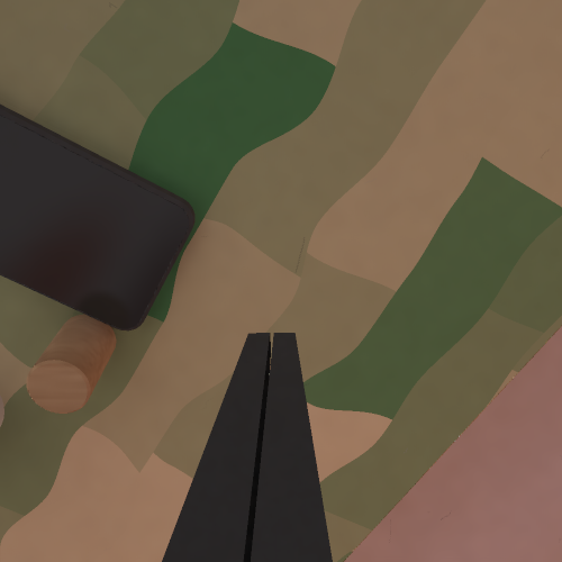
Aligning the fingers with the cylinder, as seen in the wrist camera, takes a vertical move of 5.4 cm down.
Of pixel (352, 465) and pixel (308, 252), the fingers are closer to pixel (308, 252).
To reach the cylinder, the hand has to go left.
